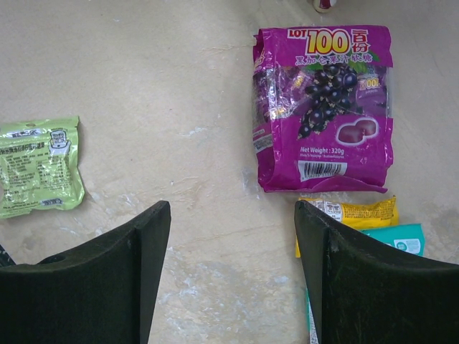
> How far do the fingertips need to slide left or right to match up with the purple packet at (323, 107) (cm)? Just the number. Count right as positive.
8.4
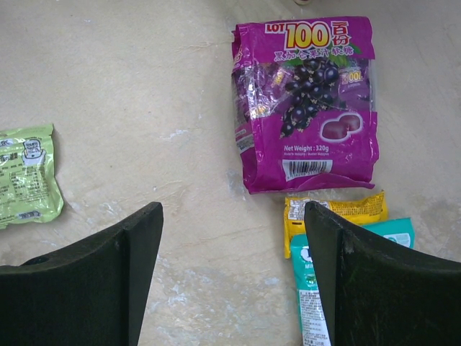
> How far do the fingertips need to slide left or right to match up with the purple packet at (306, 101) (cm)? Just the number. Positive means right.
6.6
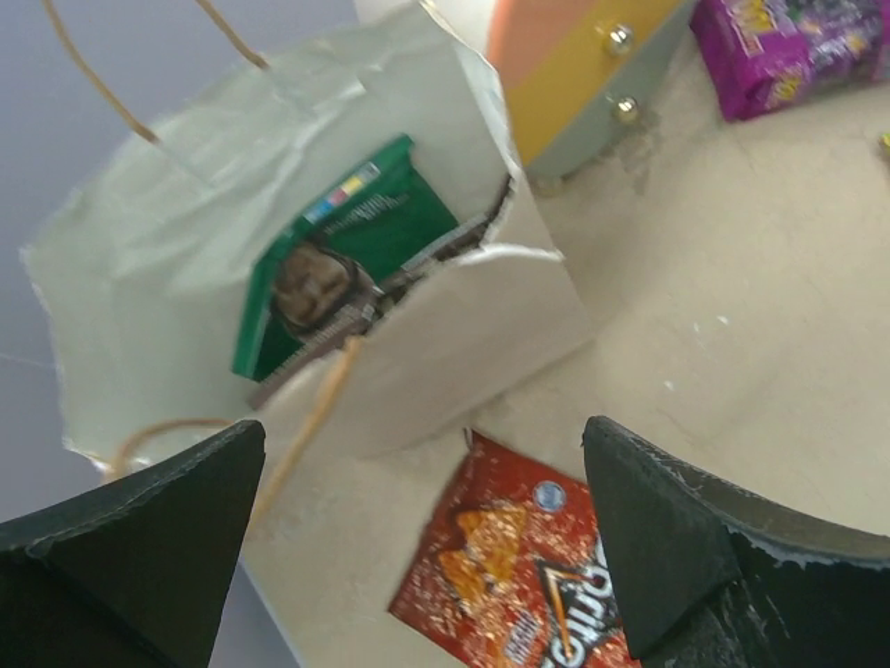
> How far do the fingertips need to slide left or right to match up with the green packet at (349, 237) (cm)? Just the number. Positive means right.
-6.2
